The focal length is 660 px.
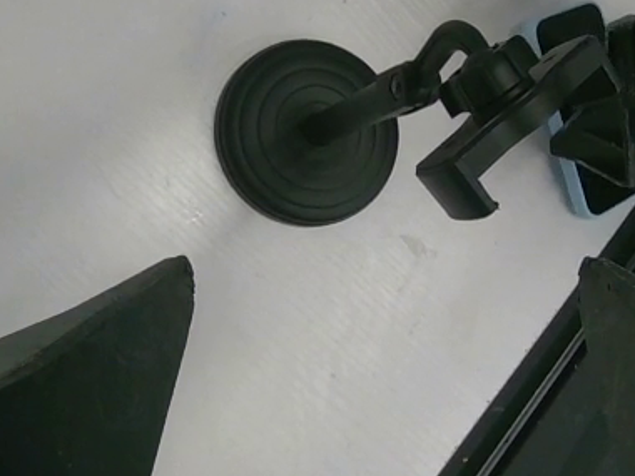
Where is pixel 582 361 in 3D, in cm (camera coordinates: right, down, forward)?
(19.3, 9.0, 46.4)

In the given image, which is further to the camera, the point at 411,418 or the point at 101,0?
the point at 411,418

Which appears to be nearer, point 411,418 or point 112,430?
point 112,430

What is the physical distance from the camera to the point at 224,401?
0.386m

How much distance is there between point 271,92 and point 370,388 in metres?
0.191

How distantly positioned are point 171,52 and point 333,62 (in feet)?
0.309

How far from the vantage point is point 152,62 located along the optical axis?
37.2 centimetres

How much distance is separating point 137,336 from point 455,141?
4.98 inches

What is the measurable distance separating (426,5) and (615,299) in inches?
13.61

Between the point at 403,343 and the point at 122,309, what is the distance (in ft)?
1.051

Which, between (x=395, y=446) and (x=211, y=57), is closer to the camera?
(x=211, y=57)

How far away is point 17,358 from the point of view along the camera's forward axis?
0.096 metres

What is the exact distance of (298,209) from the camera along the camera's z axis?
15.39 inches

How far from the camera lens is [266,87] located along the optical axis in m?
0.382

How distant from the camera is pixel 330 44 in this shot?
39.6 centimetres

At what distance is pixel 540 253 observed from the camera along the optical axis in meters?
0.455

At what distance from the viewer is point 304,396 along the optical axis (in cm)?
40.1

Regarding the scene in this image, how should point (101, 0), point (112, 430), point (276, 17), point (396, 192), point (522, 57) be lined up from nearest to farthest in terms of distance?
point (112, 430)
point (522, 57)
point (101, 0)
point (276, 17)
point (396, 192)

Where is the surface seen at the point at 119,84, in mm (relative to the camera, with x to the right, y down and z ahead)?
(-107, -84, 367)

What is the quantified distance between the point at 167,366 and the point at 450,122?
33.0cm

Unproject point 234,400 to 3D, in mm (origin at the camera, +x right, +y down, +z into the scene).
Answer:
(-46, 92, 388)

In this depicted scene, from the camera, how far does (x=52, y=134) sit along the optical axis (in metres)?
0.357

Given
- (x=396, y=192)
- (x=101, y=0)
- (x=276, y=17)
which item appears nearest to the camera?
(x=101, y=0)
